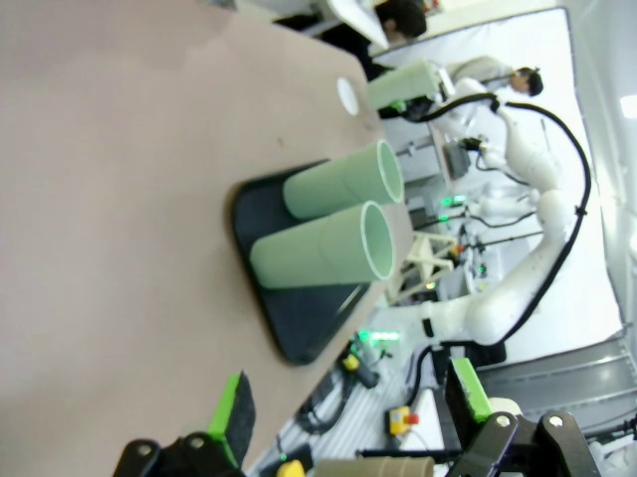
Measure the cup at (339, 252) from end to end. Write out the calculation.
Real span ≈ 17.0 cm
Opposite edges: (258, 280), (391, 235)
Apparent span = √((391 - 258)² + (280 - 235)²) = 140 px
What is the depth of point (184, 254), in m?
0.360
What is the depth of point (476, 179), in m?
2.772
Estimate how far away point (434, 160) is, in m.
2.890
